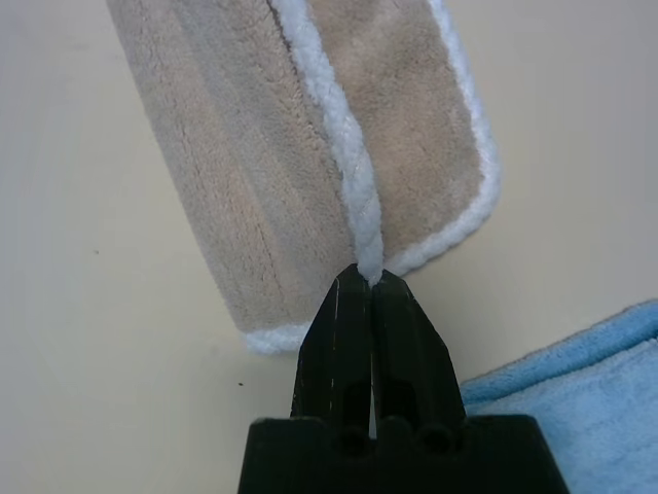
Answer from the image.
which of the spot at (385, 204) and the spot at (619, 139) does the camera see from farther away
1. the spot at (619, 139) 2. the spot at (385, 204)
1
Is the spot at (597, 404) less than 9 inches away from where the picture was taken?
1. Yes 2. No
1
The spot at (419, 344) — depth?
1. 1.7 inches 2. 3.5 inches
2
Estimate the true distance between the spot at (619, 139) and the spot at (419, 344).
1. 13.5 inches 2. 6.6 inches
2
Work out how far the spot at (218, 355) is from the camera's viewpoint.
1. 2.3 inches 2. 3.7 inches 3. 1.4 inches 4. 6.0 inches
4
